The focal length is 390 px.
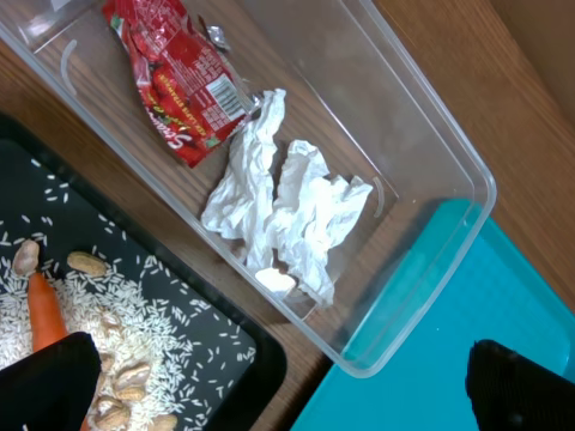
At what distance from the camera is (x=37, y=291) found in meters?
0.246

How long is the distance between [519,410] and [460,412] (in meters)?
0.393

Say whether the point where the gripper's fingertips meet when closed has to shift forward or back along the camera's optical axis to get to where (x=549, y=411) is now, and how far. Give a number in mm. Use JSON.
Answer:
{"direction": "back", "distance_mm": 27}

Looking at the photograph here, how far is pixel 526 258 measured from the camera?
1.490ft

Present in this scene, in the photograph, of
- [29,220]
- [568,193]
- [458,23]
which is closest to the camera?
[29,220]

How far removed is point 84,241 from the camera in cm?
27.1

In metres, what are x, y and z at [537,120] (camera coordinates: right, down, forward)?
(0.303, -0.115, 0.470)

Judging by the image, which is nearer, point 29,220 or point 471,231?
point 29,220

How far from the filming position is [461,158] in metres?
0.297

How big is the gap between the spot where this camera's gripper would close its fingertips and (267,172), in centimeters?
21.9

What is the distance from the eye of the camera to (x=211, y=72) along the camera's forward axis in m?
0.282

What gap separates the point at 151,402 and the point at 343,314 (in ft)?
0.570

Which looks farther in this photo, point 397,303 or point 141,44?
point 397,303

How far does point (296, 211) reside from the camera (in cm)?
31.5

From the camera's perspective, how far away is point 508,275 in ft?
1.437

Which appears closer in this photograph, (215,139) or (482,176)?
(215,139)

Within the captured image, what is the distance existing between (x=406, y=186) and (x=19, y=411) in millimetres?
346

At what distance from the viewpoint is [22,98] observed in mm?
261

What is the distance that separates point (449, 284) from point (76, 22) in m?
0.402

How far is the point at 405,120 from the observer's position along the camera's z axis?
0.306m

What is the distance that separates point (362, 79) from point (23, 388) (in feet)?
0.954

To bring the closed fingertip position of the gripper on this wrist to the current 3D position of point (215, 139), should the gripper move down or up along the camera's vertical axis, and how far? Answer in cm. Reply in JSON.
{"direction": "up", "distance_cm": 8.7}

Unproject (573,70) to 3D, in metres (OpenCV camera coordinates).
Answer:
(0.331, -0.168, 0.448)

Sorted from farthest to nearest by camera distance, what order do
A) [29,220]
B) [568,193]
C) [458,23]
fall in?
[568,193], [458,23], [29,220]

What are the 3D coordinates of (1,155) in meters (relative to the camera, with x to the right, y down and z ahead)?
(-0.189, -0.040, 0.253)

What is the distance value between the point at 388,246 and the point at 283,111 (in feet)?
0.534

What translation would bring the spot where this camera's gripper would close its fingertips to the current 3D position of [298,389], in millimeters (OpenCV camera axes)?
(12, 117, 241)
